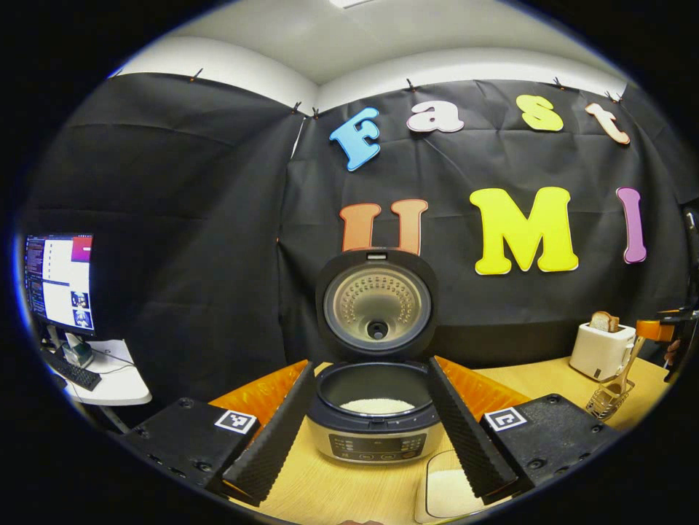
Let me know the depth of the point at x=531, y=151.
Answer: 48.0 cm
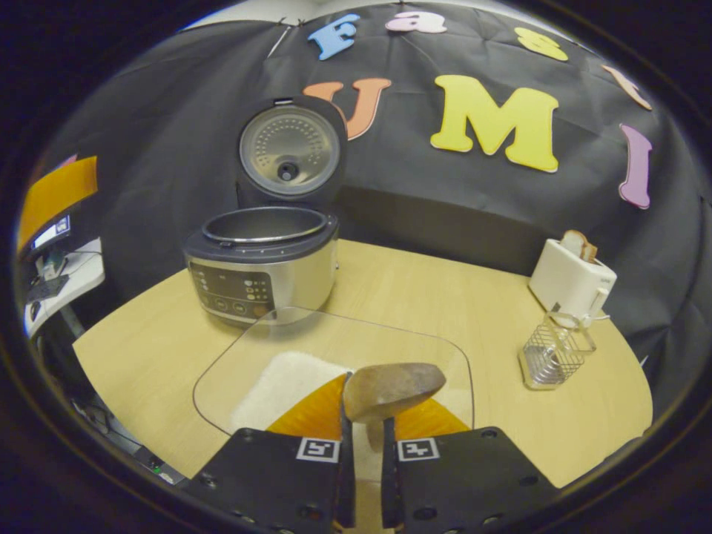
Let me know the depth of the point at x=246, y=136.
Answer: 37.9 cm
